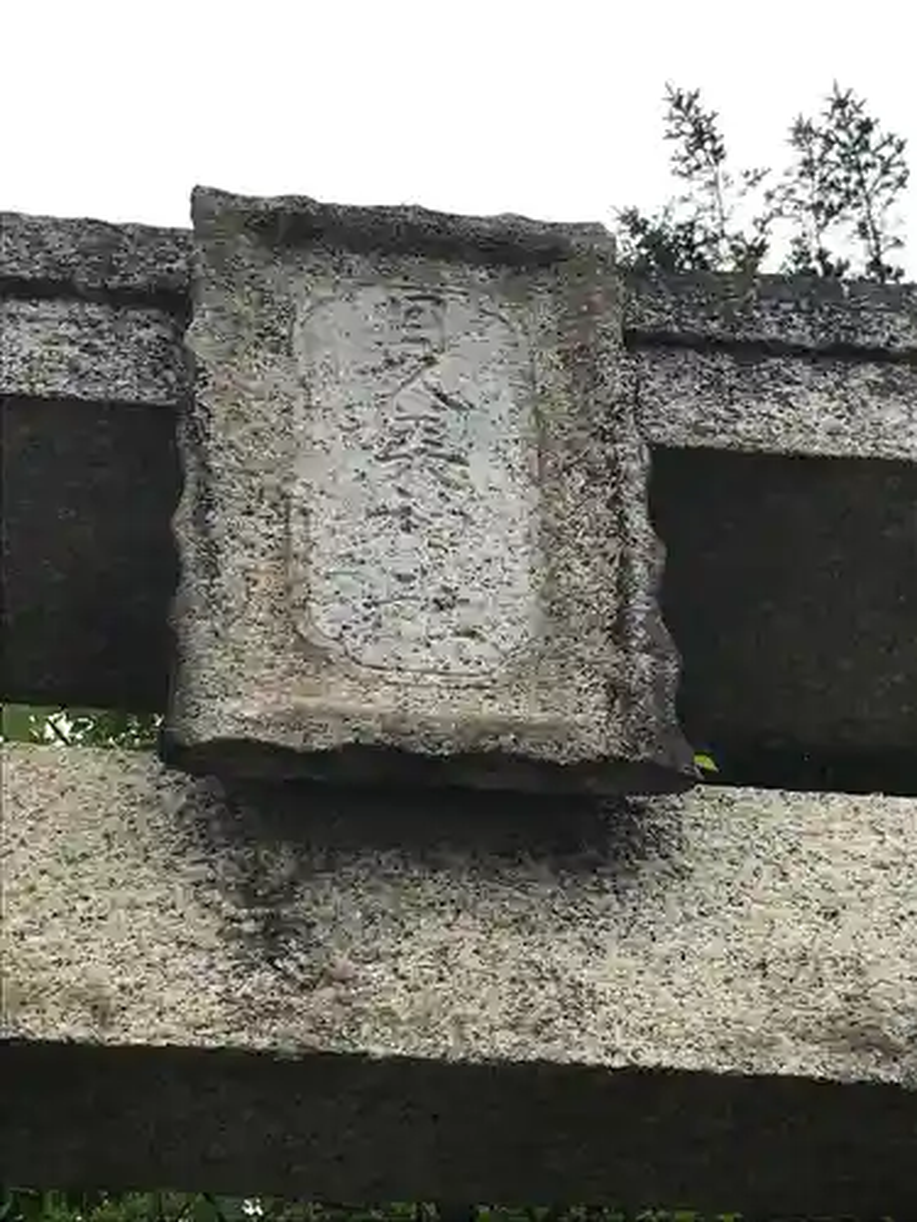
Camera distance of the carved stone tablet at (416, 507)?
I'd say 2.83 m.
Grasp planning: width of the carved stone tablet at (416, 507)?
That'd be about 0.48 m.
